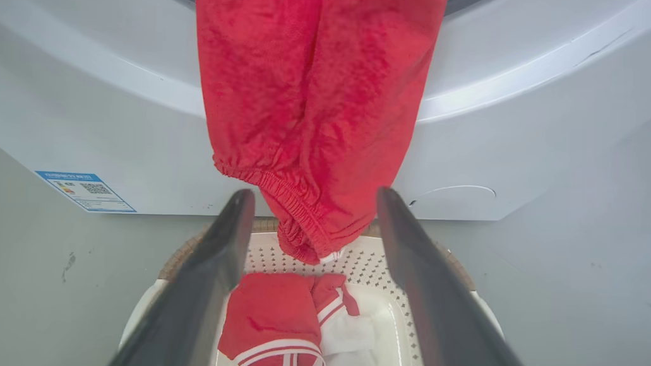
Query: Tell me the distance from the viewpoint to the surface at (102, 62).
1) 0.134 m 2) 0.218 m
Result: 2
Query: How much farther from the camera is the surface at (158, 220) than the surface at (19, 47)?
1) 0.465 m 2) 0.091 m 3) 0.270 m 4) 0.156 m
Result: 3
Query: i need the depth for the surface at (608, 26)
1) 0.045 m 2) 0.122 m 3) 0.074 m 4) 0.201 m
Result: 4
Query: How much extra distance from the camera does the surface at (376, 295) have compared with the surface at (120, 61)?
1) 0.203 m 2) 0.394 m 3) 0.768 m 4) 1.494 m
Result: 1
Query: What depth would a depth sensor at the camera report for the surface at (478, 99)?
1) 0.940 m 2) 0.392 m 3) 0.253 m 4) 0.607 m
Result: 3
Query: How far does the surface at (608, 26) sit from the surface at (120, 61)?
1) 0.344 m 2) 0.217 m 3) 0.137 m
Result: 1
